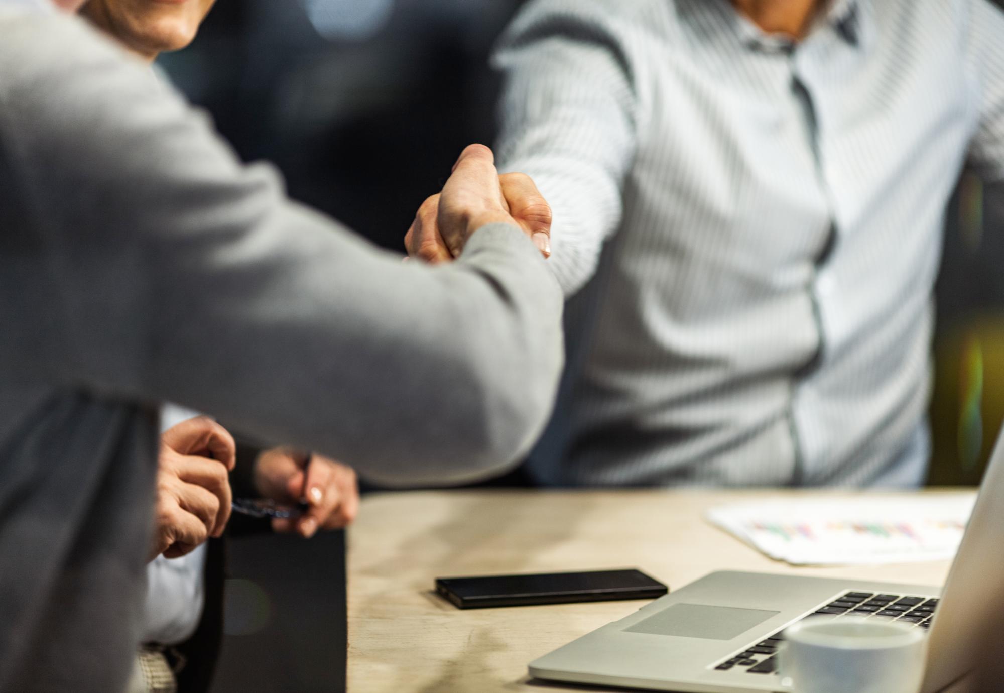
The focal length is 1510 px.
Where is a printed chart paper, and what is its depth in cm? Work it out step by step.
Position in the image: (850, 528)
Endpoints: (712, 522), (965, 526)
Size in the image = √((965 − 712)² + (526 − 522)²) = 253 px
Physical size ≈ 26.0 cm
Distance = focal length × physical size ÷ size in the image = 1510 × 26.0 ÷ 253 = 155.2 cm
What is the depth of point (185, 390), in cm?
94.5
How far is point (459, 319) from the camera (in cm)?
99.0
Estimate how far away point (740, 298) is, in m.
1.974
